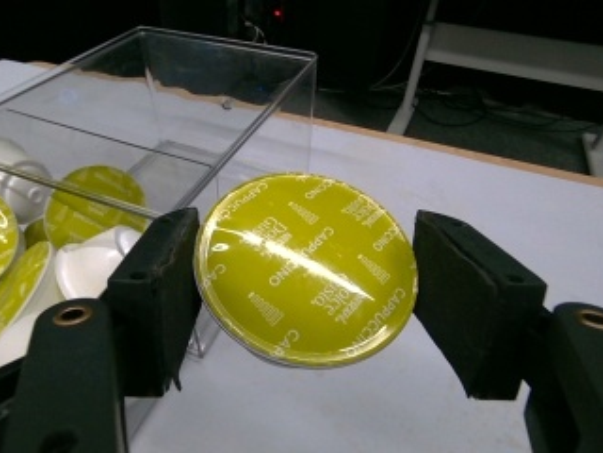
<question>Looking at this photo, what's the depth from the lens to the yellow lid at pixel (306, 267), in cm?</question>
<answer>approx. 9.0 centimetres</answer>
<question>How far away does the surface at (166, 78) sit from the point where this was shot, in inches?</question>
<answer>approx. 13.5 inches</answer>
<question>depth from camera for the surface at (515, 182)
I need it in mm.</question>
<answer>approx. 386 millimetres</answer>
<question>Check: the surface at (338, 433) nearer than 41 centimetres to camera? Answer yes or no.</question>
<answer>yes</answer>
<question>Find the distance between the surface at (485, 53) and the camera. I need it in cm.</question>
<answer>approx. 169.0 centimetres</answer>
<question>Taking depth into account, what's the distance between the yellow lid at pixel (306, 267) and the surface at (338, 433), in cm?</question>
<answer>approx. 15.9 centimetres</answer>
